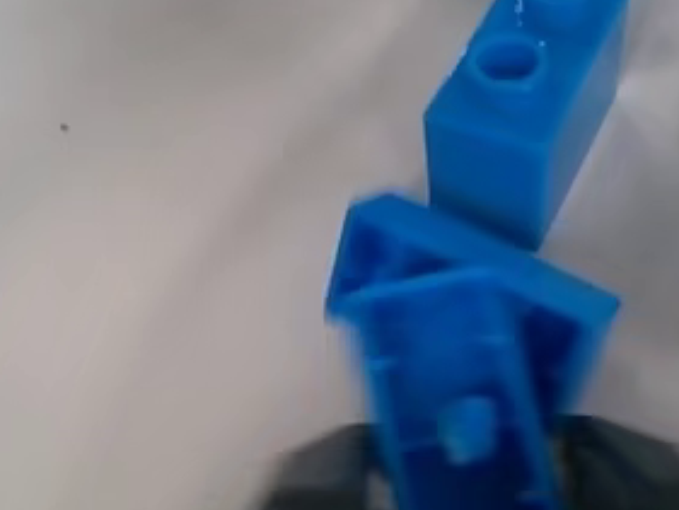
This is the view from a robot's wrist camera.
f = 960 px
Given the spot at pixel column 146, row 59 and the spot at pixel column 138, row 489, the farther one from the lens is the spot at pixel column 146, row 59.
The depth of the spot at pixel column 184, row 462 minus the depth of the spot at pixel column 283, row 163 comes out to -2.5 centimetres.
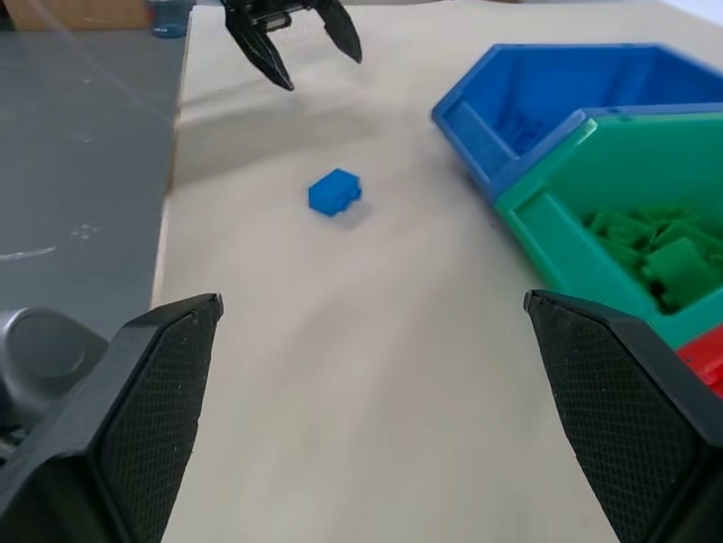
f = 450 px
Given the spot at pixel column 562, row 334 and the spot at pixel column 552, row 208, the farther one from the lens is the spot at pixel column 552, row 208.
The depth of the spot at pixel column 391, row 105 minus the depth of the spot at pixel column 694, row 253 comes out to 20.3 centimetres.
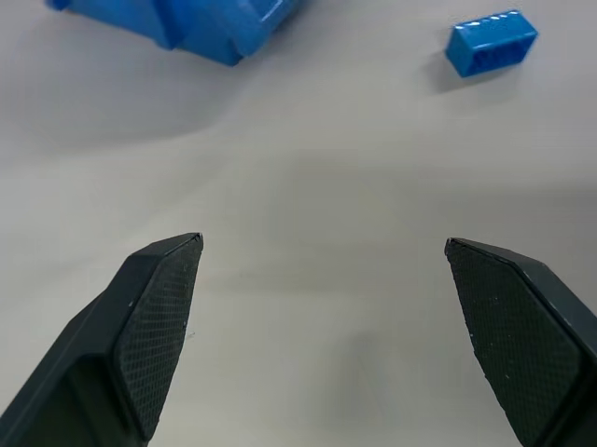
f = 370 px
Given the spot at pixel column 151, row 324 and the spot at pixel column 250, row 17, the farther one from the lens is the spot at pixel column 250, row 17.
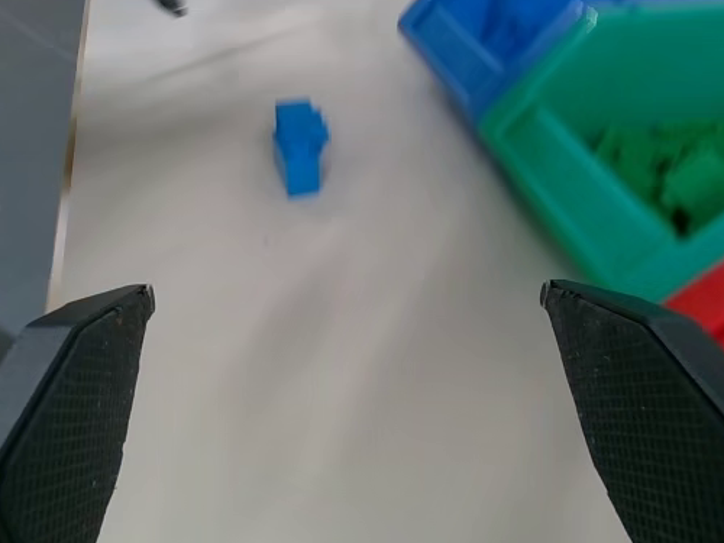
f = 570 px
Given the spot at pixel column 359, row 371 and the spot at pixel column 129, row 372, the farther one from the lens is the spot at pixel column 359, row 371.
